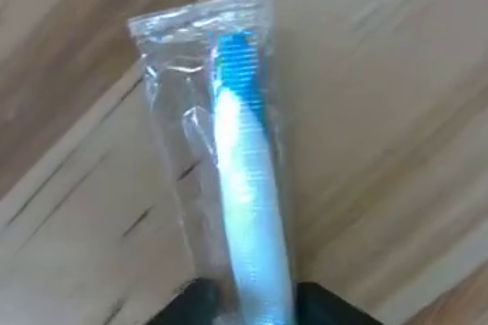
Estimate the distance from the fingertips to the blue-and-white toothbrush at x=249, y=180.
around 3 cm
